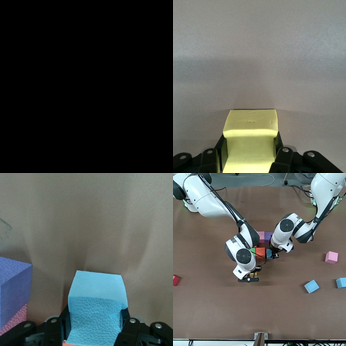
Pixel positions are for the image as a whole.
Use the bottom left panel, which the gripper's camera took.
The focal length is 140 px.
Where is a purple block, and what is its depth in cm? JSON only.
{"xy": [7, 284], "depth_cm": 14.7}
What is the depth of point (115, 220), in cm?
16.8
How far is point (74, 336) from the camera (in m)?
0.139
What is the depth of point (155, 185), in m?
0.154
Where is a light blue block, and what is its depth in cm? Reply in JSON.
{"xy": [97, 310], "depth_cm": 13.3}
